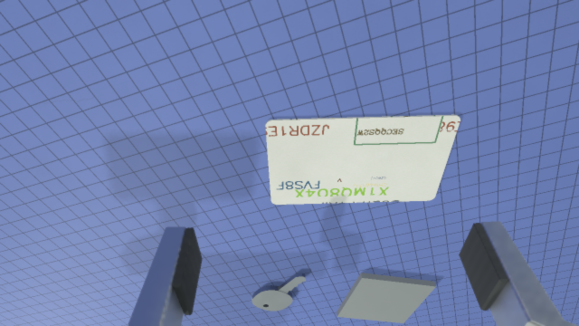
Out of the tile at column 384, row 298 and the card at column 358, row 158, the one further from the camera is the tile.
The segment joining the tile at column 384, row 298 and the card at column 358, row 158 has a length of 5 inches.
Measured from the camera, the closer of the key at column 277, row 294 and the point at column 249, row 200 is the point at column 249, row 200.
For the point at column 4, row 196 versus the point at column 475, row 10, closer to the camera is the point at column 475, row 10.
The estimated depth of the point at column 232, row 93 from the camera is 6 inches.
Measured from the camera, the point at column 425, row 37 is 6 inches away.
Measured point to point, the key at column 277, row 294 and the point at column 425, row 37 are 7 inches apart.
